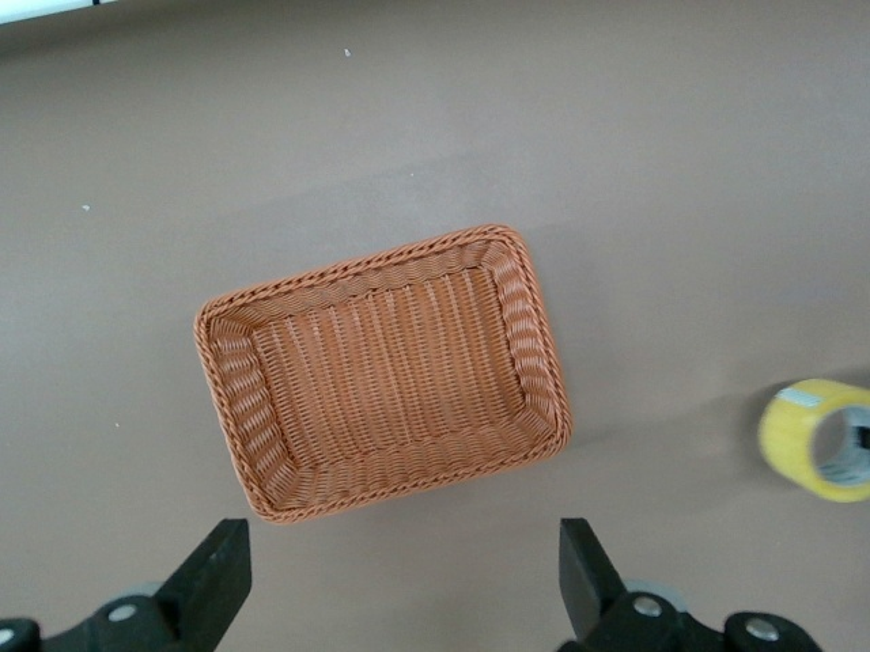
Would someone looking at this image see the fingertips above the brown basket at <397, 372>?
No.
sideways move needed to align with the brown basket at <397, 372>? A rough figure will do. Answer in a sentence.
The lateral move that lines the hand up with the brown basket at <397, 372> is 36 mm left.
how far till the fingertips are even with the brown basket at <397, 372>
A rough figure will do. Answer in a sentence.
The fingertips would come level with the brown basket at <397, 372> after a forward move of 417 mm.
